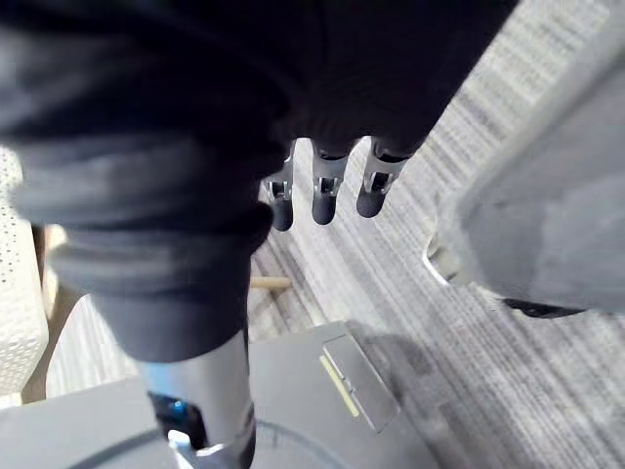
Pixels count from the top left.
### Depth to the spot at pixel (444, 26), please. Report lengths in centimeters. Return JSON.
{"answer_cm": 5.9}

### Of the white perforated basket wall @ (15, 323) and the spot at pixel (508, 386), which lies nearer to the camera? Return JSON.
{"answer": "white perforated basket wall @ (15, 323)"}

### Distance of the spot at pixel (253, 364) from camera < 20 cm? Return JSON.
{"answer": false}

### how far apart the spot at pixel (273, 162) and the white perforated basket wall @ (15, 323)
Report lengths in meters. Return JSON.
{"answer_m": 0.426}

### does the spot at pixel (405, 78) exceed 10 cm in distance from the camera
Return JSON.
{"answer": false}

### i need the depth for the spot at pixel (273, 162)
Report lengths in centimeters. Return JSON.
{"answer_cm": 6.2}

